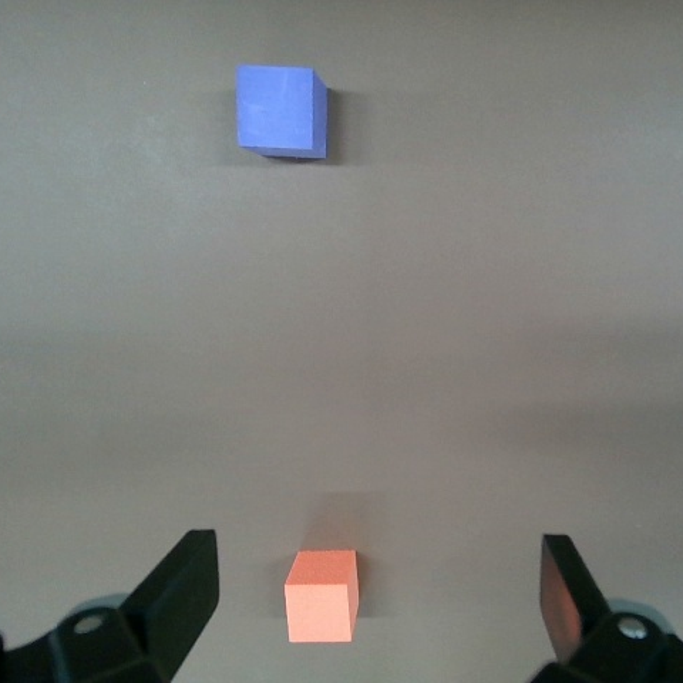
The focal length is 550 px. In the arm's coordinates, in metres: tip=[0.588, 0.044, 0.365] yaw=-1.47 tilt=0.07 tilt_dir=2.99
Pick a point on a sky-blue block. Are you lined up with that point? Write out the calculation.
Sky-blue block: at (282, 100)
Spot straight below the gripper: (411, 336)
Gap right in the image ~ -0.096 m
Gap up in the image ~ 0.197 m
Image right, in the arm's axes = (cos(yaw), sin(yaw)) = (cos(-1.47), sin(-1.47)) = (0.101, -0.995)
Image up, in the arm's axes = (-sin(yaw), cos(yaw)) = (0.995, 0.101)
Move = gap right * image right + gap up * image up = -0.096 * (0.101, -0.995) + 0.197 * (0.995, 0.101) = (0.186, 0.115) m
Target = tip + move = (0.588, 0.044) + (0.186, 0.115) = (0.774, 0.159) m
Length of the move = sqrt(0.186**2 + 0.115**2) = 0.219 m
Lined up (within 0.02 m)? 0.219 >= 0.02, so no
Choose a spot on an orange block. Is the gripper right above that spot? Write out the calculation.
Orange block: at (320, 586)
Spot straight below the gripper: (411, 336)
Gap right in the image ~ -0.089 m
Gap up in the image ~ -0.231 m
Image right, in the arm's axes = (cos(yaw), sin(yaw)) = (cos(-1.47), sin(-1.47)) = (0.101, -0.995)
Image up, in the arm's axes = (-sin(yaw), cos(yaw)) = (0.995, 0.101)
Move = gap right * image right + gap up * image up = -0.089 * (0.101, -0.995) + (-0.231) * (0.995, 0.101) = (-0.239, 0.065) m
Target = tip + move = (0.588, 0.044) + (-0.239, 0.065) = (0.349, 0.109) m
Length of the move = sqrt((-0.239)**2 + 0.065**2) = 0.248 m
Lined up (within 0.02 m)? 0.248 >= 0.02, so no
